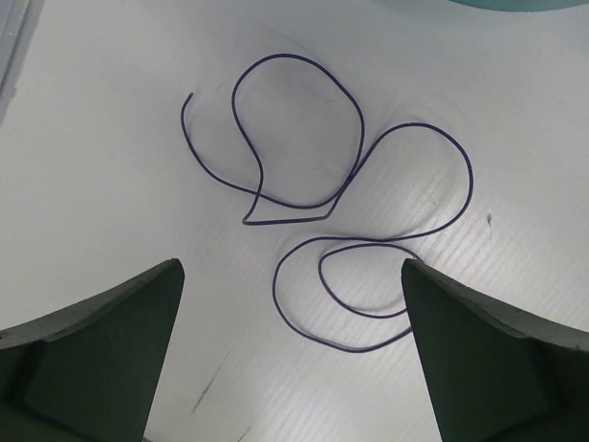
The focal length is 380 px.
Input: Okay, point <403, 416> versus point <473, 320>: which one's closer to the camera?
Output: That would be point <473, 320>.
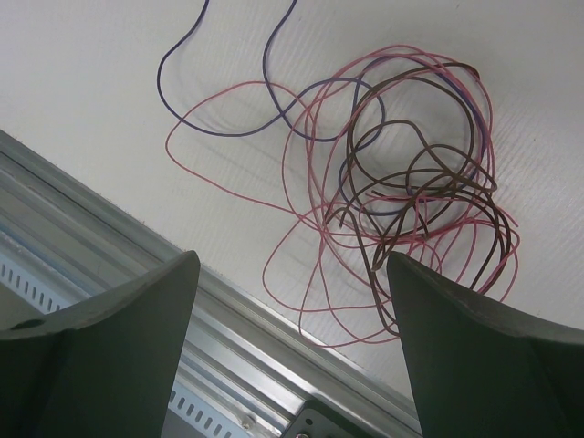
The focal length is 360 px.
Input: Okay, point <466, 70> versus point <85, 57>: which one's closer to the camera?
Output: That would be point <466, 70>.
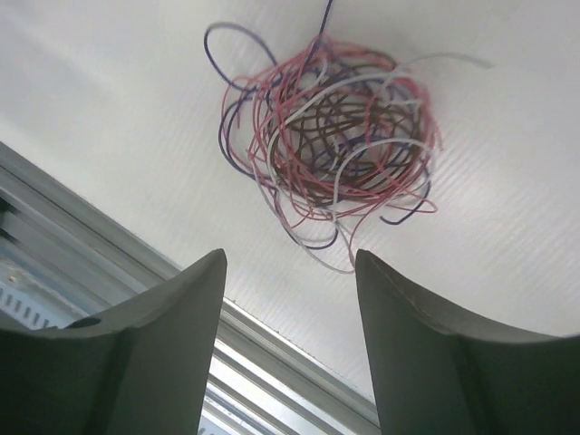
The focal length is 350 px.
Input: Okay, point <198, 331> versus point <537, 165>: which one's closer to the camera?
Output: That would be point <198, 331>.
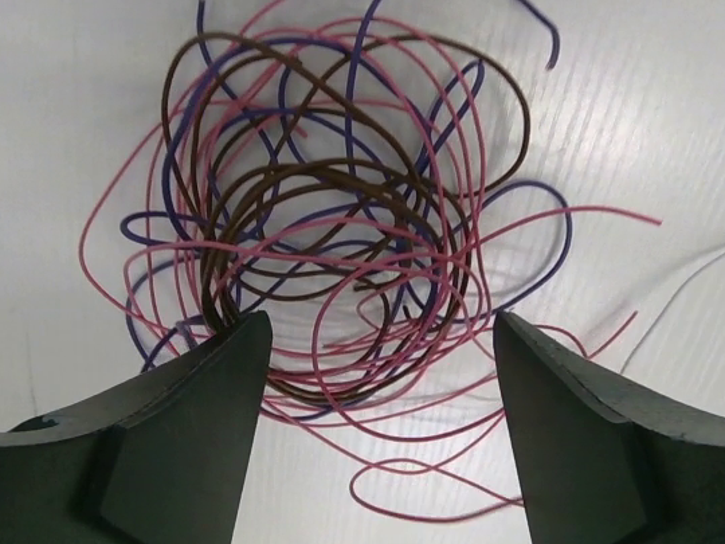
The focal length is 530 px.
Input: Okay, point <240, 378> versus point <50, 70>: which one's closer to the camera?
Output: That would be point <240, 378>.
